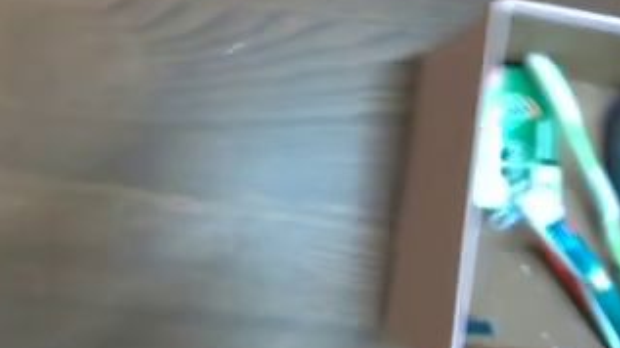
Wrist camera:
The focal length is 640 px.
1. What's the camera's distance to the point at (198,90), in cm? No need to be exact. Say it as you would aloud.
forty centimetres
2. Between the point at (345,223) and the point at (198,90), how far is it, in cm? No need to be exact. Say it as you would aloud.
twelve centimetres
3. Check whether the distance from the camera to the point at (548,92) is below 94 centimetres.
yes
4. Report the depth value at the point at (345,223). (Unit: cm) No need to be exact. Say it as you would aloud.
forty-one centimetres
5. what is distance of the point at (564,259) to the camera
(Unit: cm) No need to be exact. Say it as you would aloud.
forty centimetres
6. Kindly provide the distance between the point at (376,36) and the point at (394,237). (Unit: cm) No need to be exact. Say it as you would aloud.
thirteen centimetres
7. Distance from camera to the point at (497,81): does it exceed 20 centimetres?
yes
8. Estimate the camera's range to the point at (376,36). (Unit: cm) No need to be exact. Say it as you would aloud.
forty-two centimetres
